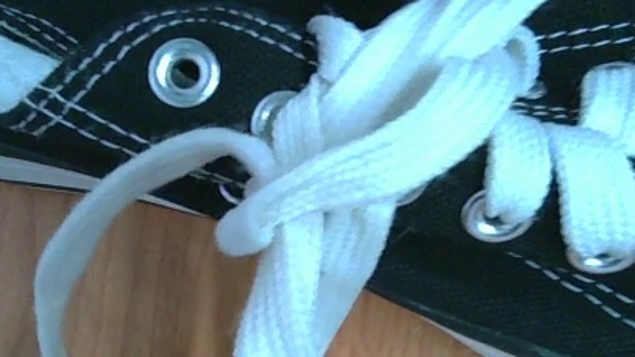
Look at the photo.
[request] Should I tell a person facing the camera to turn to their left from the shoe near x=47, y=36 to find the metal eyelet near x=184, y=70?
[reply] yes
[request] If a sideways scanning beam hits the metal eyelet after the shoe, is it travelling toward the right or left?
[reply] right
